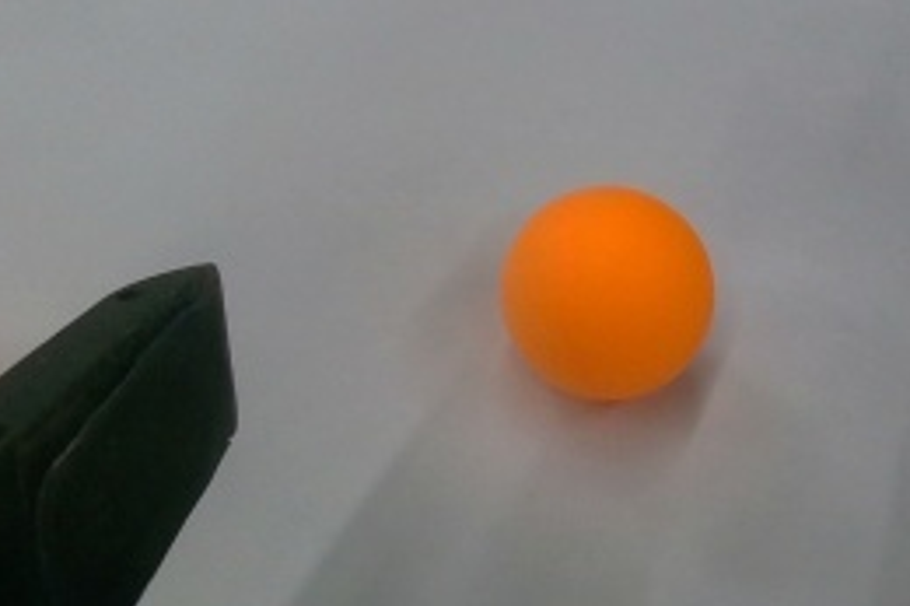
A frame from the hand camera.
Can you estimate how wide the orange ball seen at (610, 278) actually is?
=> roughly 0.037 m
